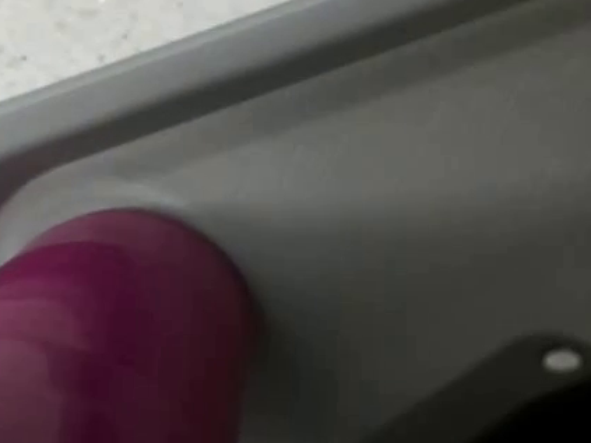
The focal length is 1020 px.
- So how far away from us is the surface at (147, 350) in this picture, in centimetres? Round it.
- 20 cm
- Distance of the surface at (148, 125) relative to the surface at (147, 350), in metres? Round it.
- 0.07 m
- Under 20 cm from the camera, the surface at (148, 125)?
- No
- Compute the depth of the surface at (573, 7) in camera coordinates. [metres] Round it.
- 0.23 m
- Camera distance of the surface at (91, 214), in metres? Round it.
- 0.26 m
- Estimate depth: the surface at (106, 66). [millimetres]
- 241 mm
